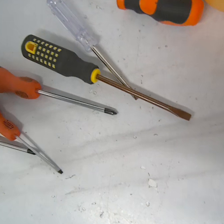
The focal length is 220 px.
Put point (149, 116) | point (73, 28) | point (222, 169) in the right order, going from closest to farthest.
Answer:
point (222, 169), point (149, 116), point (73, 28)

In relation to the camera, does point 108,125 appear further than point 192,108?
Yes

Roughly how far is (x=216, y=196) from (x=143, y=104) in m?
0.097

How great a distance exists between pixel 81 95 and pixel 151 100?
0.081 m

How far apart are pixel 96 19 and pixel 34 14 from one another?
0.090 meters

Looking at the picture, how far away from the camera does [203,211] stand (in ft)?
0.601

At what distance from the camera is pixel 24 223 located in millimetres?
265

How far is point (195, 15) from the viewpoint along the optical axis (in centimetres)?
18.0

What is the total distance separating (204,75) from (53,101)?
162mm

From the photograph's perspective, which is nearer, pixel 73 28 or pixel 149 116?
pixel 149 116

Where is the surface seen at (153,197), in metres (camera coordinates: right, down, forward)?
(0.039, 0.073, 0.202)

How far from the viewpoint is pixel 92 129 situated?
0.235m

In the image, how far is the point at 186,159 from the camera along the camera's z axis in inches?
7.57

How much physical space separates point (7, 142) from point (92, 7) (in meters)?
0.184

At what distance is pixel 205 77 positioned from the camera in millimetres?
191

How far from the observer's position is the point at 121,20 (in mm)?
230

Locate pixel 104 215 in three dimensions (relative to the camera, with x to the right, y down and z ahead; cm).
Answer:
(-0.8, 9.7, 22.2)

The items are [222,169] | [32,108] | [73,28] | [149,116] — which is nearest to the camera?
[222,169]

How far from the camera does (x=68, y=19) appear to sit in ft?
0.796

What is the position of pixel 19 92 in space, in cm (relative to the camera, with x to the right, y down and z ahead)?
(-10.3, -2.0, 25.7)

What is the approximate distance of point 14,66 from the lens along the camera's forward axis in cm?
29.0

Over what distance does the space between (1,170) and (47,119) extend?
0.093 metres

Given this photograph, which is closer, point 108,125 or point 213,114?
point 213,114
